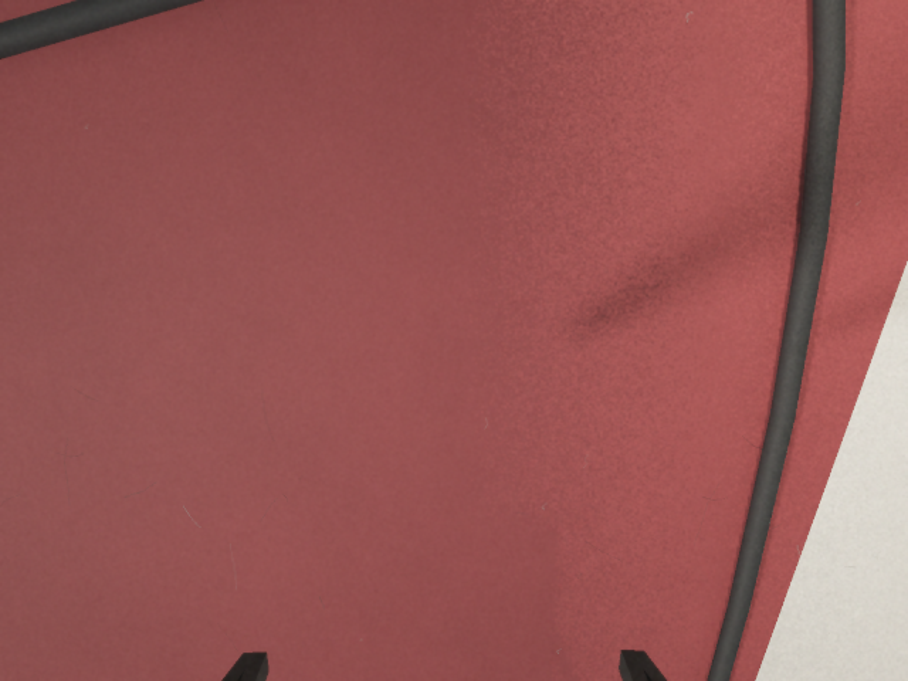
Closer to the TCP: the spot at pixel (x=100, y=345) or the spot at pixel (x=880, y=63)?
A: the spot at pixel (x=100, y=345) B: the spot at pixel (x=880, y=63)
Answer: A
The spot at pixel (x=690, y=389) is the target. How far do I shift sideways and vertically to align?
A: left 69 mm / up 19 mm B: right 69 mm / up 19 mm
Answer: B
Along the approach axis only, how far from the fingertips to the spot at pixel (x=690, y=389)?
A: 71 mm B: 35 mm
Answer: A
